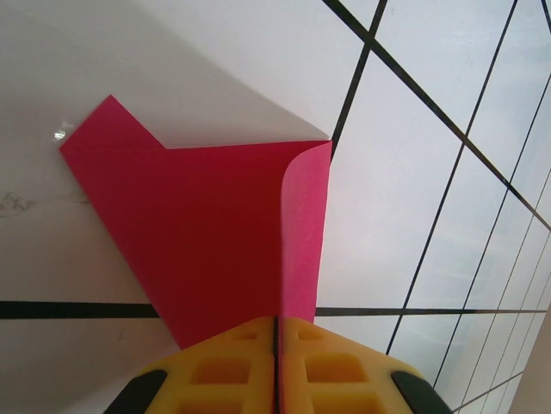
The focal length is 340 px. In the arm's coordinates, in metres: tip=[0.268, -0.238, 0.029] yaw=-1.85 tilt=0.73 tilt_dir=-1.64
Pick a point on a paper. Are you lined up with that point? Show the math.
Paper: at (217, 228)
Spot straight below the gripper: (248, 310)
Error right in the image ≈ -0.008 m
Error up in the image ≈ 0.028 m
Image right, in the arm's axes = (cos(yaw), sin(yaw)) = (cos(-1.85), sin(-1.85)) = (-0.276, -0.961)
Image up, in the arm's axes = (-sin(yaw), cos(yaw)) = (0.961, -0.276)
Move = error right × image right + error up × image up = -0.008 × (-0.276, -0.961) + 0.028 × (0.961, -0.276) = (0.029, 0.000) m
Target = tip + move = (0.268, -0.238) + (0.029, 0.000) = (0.297, -0.238) m
Length of the move = √(0.029² + 0.000²) = 0.029 m
Lined up (within 0.02 m)? 0.029 ≥ 0.02, so no
